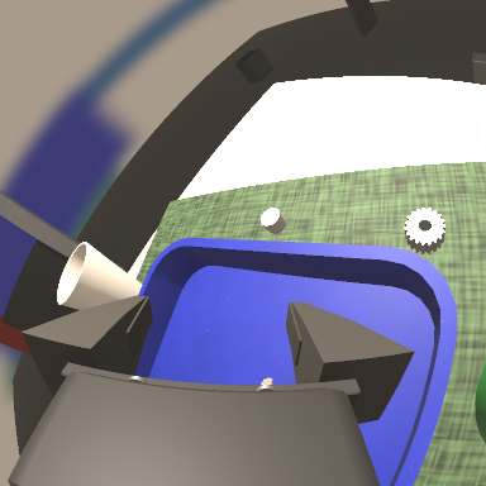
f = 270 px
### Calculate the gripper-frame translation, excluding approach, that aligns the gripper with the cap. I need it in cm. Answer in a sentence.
That's 3.6 cm right and 1.5 cm up.

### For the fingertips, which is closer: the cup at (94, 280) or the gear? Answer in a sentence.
The gear is closer.

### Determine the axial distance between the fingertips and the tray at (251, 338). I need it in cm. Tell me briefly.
Close to 5.1 cm.

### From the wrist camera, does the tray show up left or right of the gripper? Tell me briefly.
Right, no doubt.

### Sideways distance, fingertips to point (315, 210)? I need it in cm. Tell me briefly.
About 7.1 cm right.

